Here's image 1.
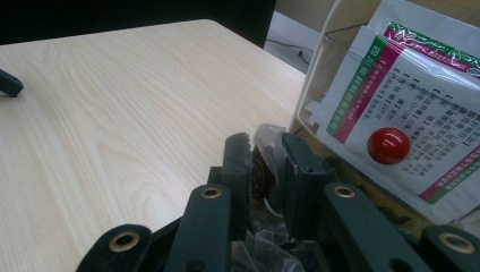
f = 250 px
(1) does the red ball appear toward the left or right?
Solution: right
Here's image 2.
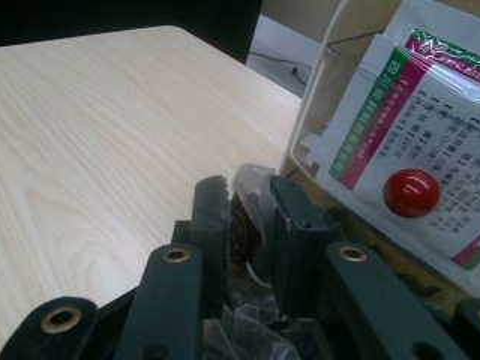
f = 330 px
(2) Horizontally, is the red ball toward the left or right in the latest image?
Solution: right
